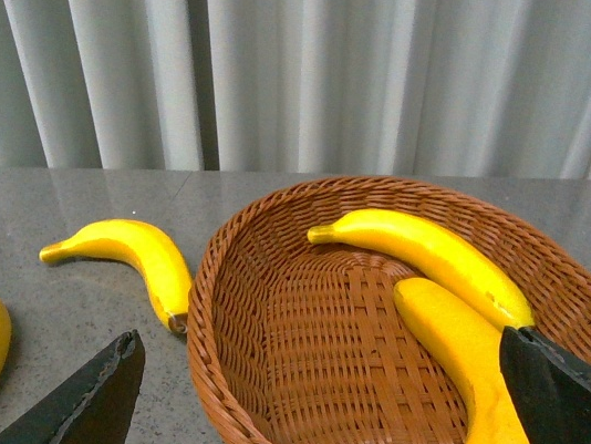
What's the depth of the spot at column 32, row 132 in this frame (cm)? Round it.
Maybe 65 centimetres.
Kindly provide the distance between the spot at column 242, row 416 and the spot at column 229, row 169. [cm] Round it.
Straight line: 48 centimetres.
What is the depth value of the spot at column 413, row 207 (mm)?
413 millimetres.
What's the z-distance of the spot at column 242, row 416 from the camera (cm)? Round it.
It's 19 centimetres away.
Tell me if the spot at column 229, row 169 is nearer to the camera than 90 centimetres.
yep
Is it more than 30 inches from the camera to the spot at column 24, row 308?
nope
